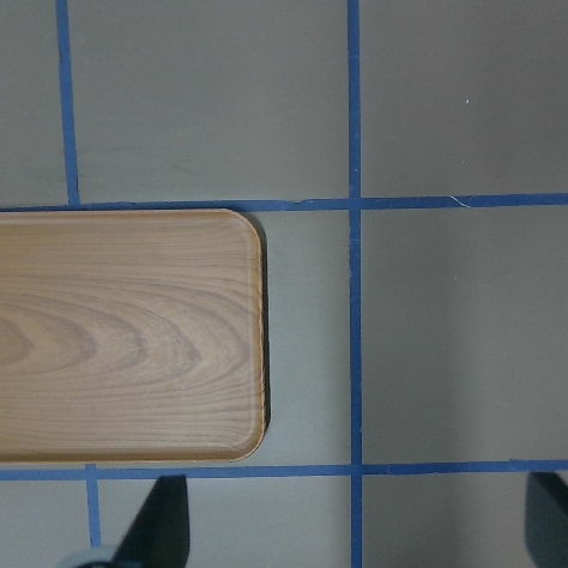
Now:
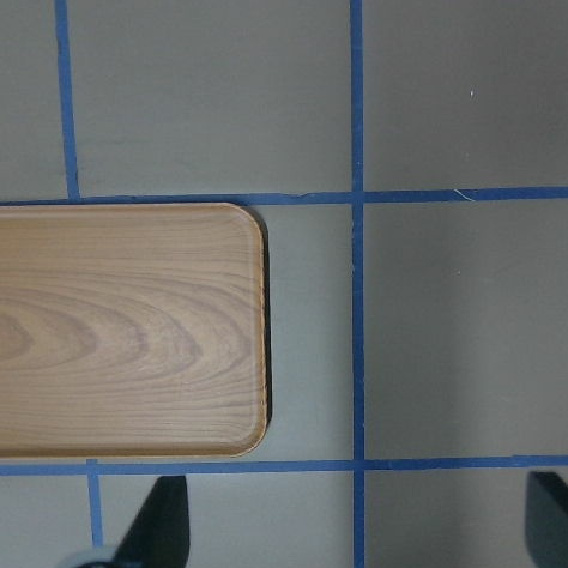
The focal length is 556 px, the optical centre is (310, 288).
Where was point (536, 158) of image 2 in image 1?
[531, 166]
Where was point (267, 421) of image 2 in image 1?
[265, 426]
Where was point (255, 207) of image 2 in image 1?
[254, 214]
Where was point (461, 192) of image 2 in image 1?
[458, 199]
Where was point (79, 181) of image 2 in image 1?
[80, 188]
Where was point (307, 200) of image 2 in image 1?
[305, 207]
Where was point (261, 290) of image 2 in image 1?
[260, 296]
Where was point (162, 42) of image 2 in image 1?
[162, 51]
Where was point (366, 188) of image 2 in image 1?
[363, 195]
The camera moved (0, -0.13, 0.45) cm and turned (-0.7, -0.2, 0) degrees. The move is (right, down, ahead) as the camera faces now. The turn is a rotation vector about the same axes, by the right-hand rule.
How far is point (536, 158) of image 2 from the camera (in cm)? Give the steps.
In image 1: (531, 166)
Lens distortion: small
Without the rotation = (531, 166) rotated by (0.7, 0.2, 0) degrees = (534, 159)
Parallax in x = 534 - 536 = -2 px, too small to triangulate
Depth ~ 47.4 cm
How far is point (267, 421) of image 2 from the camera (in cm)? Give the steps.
In image 1: (265, 426)
Lens distortion: small
Without the rotation = (265, 426) rotated by (0.7, 0.2, 0) degrees = (267, 419)
Parallax in y = 419 - 421 = -2 px, too small to triangulate
Depth ~ 49.8 cm
